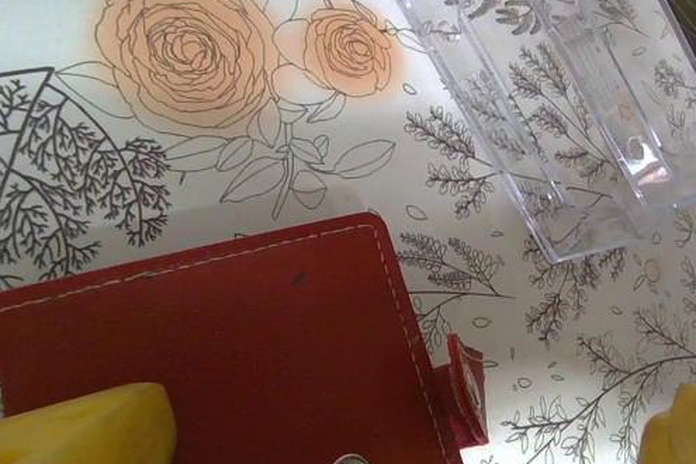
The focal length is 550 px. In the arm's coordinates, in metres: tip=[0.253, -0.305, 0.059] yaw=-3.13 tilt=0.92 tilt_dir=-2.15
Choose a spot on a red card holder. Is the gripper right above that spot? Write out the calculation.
Red card holder: at (280, 340)
Where the gripper would land: (373, 398)
Gap right in the picture ≈ -0.020 m
Gap up in the picture ≈ 0.011 m
Picture right, in the arm's axes = (cos(yaw), sin(yaw)) = (cos(-3.13), sin(-3.13)) = (-1.000, -0.012)
Picture up, in the arm's axes = (-sin(yaw), cos(yaw)) = (0.012, -1.000)
Move = gap right × picture right + gap up × picture up = -0.020 × (-1.000, -0.012) + 0.011 × (0.012, -1.000) = (0.020, -0.011) m
Goal = tip + move = (0.253, -0.305) + (0.020, -0.011) = (0.273, -0.316) m
Length of the move = √(0.020² + (-0.011)²) = 0.023 m
Lined up (within 0.02 m)? 0.023 ≥ 0.02, so no
